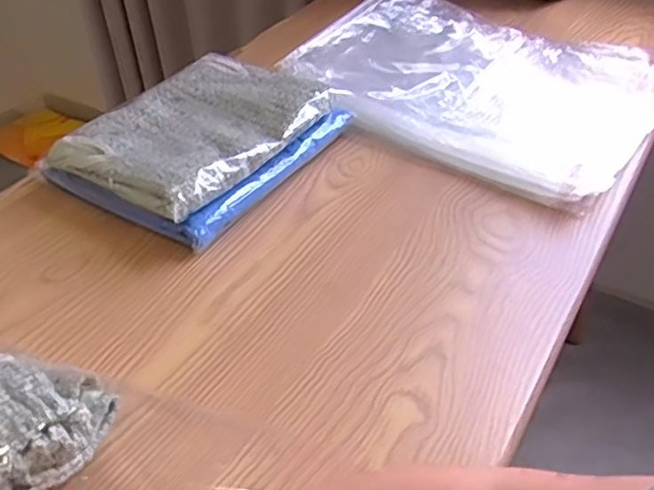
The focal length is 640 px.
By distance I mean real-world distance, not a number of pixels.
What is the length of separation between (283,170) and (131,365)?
27.1 cm

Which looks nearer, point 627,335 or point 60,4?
point 627,335

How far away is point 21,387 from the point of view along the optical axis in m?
0.42

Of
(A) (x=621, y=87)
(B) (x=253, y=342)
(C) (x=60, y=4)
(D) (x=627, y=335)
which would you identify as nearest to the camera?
(B) (x=253, y=342)

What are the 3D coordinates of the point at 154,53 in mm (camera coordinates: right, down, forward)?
(-439, -490, 1631)

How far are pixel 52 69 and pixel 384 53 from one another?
1.67 m

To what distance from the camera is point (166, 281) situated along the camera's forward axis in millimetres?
601

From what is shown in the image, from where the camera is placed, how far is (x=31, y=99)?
2226 millimetres

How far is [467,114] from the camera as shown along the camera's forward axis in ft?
2.61

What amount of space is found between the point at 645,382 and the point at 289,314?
44.36 inches

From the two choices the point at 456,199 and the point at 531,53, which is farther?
the point at 531,53

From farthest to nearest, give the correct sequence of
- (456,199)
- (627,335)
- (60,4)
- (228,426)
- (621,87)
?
(60,4) > (627,335) > (621,87) > (456,199) > (228,426)

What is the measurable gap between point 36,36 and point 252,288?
6.098 feet

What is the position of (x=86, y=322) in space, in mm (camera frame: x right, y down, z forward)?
(-215, 69, 571)

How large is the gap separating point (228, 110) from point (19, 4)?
64.10 inches

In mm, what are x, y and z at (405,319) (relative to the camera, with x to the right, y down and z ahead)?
(70, 66, 572)

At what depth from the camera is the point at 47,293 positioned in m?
0.59

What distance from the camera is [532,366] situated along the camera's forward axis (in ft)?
1.74

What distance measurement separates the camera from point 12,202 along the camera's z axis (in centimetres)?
68.7

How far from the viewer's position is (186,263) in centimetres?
61.2

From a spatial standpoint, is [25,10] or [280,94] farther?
[25,10]

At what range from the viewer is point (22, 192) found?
0.70 meters

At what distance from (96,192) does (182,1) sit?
38.01 inches
